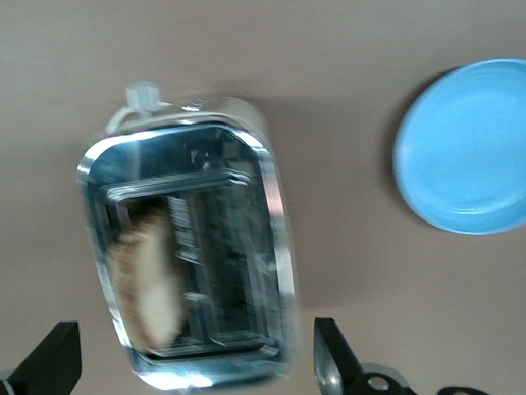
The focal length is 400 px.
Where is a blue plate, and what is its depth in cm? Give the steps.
Position in the image: (471, 142)
Edge pixels: (470, 65), (470, 233)
Span in the image = 233 - 65 = 168 px
True span ≈ 19.5 cm
Depth = focal length * true span / span in the image = 400 * 19.5 / 168 = 46.4 cm
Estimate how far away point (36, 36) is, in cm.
45.2
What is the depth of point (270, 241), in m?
0.313
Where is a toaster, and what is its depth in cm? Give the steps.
Position in the image: (195, 158)
Edge pixels: (95, 254), (286, 214)
Span in the image = sqrt((286 - 95)^2 + (254 - 214)^2) = 195 px
True span ≈ 15.6 cm
Depth = focal length * true span / span in the image = 400 * 15.6 / 195 = 32.0 cm
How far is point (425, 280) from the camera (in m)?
0.508
